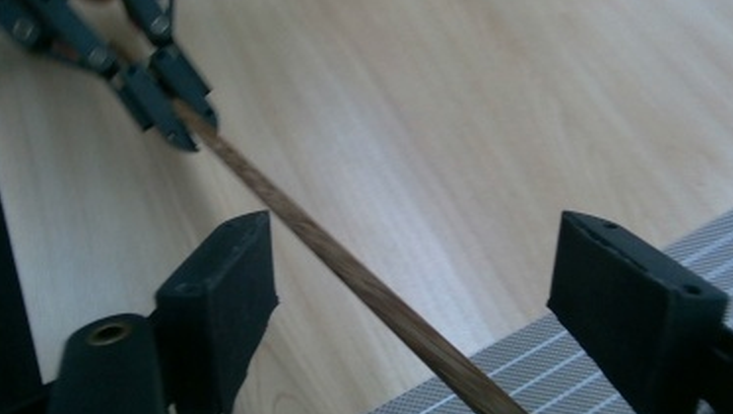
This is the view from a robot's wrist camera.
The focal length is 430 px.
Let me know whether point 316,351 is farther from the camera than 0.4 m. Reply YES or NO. NO
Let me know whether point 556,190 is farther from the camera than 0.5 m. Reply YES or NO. NO
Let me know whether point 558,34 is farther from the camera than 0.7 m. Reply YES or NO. NO
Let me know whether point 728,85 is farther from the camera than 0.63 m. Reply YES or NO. NO
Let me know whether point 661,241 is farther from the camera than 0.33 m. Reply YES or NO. NO
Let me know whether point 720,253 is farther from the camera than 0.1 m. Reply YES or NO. YES
